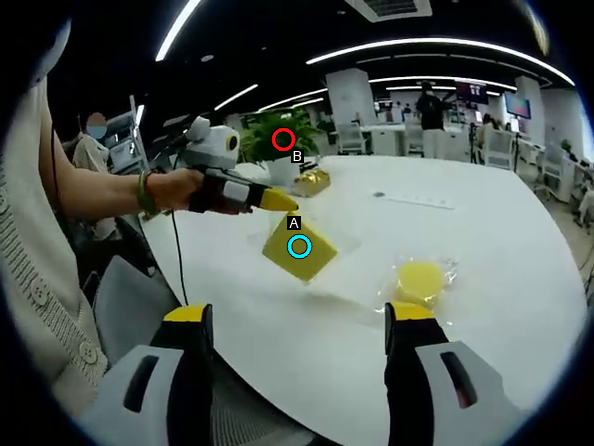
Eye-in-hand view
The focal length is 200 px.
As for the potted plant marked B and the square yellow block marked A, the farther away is the potted plant.
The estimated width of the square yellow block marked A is eighty-four millimetres.
